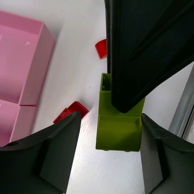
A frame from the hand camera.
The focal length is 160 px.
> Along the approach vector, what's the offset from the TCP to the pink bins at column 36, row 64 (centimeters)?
It's 14.4 cm.
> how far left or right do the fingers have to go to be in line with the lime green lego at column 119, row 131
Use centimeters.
Probably 1.1 cm to the right.
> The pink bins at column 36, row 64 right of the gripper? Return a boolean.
false
